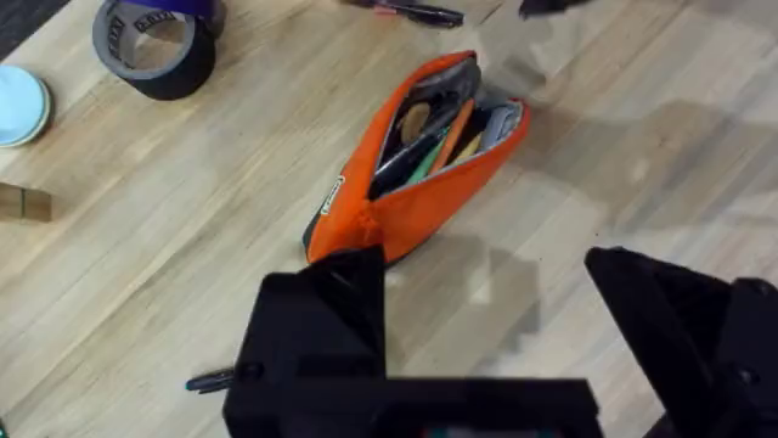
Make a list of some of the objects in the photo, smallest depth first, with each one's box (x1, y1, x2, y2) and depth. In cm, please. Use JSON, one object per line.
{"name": "green pencil", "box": [406, 129, 447, 185], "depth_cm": 39.6}
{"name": "black pen", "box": [186, 369, 235, 394], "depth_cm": 39.9}
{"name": "orange pencil", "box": [428, 99, 474, 174], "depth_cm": 40.0}
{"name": "orange pencil case", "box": [303, 51, 529, 263], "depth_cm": 41.0}
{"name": "black tape roll", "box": [92, 0, 215, 101], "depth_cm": 41.7}

